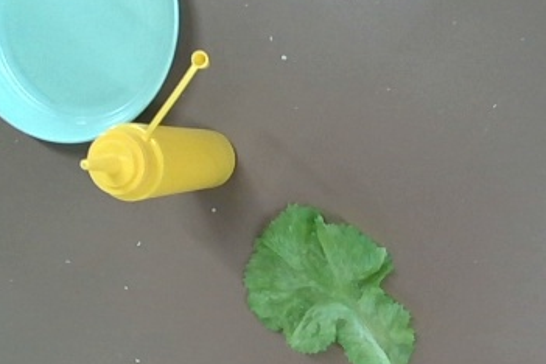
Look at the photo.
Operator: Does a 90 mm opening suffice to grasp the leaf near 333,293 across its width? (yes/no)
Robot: no
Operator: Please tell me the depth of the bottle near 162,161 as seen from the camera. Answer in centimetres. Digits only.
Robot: 36.5
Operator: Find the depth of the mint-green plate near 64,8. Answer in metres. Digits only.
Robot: 0.495
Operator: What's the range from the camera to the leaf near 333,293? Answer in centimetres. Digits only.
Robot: 49.3
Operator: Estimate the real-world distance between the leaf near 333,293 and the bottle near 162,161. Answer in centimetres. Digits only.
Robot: 18.7
